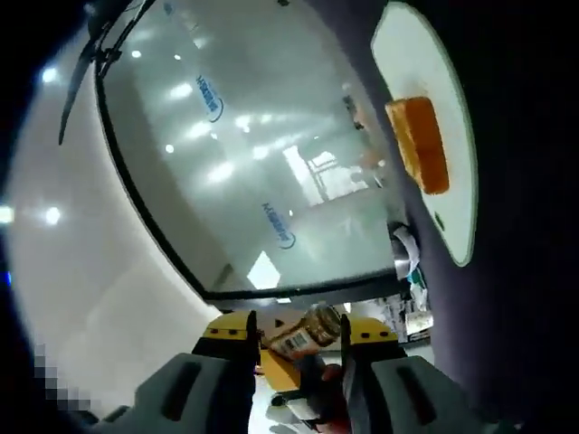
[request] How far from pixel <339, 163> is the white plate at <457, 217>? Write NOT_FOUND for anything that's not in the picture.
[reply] 52.4 cm.
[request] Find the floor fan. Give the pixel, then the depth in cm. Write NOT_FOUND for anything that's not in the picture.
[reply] NOT_FOUND
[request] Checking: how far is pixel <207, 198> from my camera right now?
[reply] 85.3 cm.
